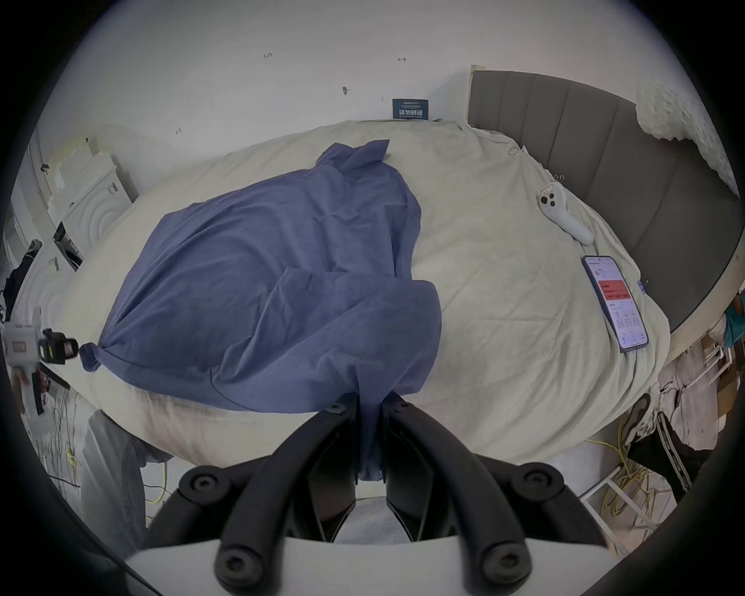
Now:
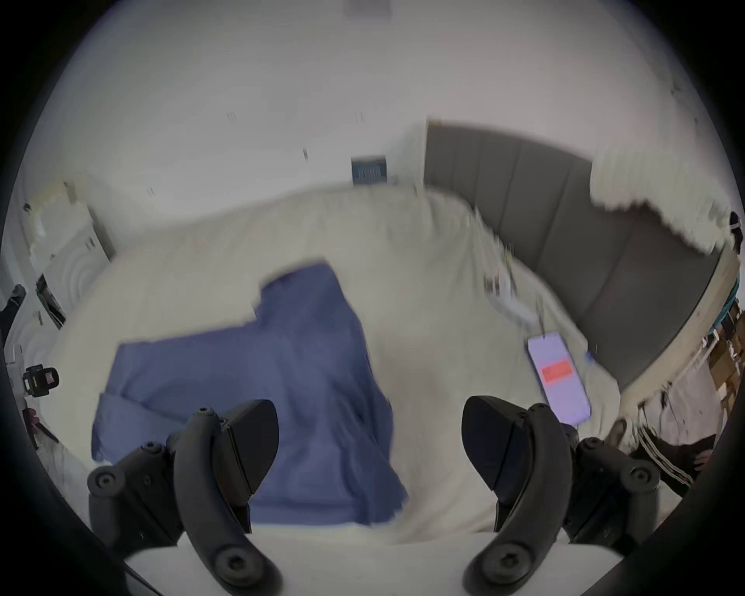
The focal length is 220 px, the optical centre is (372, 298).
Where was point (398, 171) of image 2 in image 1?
[441, 115]
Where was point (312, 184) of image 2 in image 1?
[351, 119]
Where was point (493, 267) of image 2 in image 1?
[545, 185]
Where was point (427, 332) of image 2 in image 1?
[483, 225]
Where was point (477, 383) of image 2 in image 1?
[540, 279]
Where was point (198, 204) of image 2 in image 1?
[230, 139]
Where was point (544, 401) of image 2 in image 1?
[606, 316]
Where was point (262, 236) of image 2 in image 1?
[300, 152]
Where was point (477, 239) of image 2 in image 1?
[526, 166]
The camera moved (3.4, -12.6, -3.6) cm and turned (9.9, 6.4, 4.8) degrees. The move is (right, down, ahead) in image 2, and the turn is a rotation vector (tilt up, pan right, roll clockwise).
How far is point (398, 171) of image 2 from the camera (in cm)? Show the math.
Same point in image 1: (441, 115)
Lens distortion: too large to triangulate
Depth by eye ≈ 103.6 cm
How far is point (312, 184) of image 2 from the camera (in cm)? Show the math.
Same point in image 1: (351, 119)
Lens distortion: too large to triangulate
Depth by eye ≈ 100.5 cm
